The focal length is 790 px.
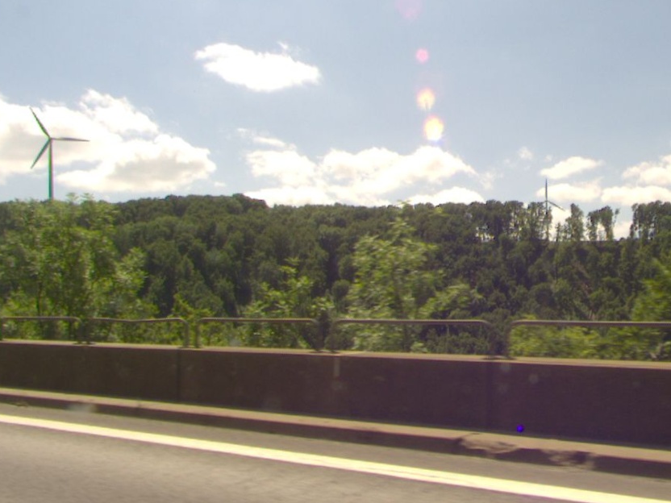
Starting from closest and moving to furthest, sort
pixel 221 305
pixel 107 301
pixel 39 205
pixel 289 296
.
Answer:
1. pixel 221 305
2. pixel 289 296
3. pixel 107 301
4. pixel 39 205

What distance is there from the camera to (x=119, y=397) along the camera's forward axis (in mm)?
11787

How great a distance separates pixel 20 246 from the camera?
28121 millimetres

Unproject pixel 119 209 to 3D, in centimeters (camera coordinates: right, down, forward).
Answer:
(-596, -109, 2406)

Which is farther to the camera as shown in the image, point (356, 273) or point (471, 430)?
point (356, 273)

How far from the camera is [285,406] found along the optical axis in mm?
10043

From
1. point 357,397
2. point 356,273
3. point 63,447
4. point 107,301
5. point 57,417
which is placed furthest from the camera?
point 107,301

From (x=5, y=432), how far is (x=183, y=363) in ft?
7.55

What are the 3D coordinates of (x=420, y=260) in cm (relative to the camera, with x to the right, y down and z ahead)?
(169, 18, 1547)

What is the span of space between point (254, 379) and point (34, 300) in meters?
25.9

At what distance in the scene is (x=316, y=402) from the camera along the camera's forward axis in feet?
31.8

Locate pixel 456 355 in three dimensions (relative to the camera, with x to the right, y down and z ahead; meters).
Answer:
(1.39, 1.14, 8.95)

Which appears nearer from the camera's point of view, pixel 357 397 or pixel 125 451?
pixel 125 451

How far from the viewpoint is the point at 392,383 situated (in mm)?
8943

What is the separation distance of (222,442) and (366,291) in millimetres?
6523

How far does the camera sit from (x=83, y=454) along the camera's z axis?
8.42 metres

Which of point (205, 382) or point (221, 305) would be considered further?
point (221, 305)

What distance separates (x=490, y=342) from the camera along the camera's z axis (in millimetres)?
8271

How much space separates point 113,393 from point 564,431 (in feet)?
24.0

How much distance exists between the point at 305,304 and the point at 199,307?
365cm

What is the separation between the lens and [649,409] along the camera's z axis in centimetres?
693

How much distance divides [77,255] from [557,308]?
49.2ft

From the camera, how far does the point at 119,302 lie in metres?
23.9
